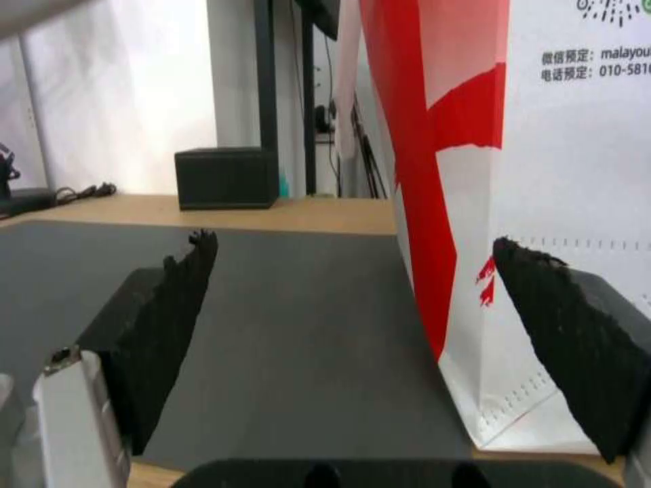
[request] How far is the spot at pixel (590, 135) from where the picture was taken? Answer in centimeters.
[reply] Estimated at 17.1 cm.
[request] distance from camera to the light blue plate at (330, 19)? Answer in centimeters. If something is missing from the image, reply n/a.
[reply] n/a
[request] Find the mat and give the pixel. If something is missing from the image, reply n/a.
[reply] (285, 318)
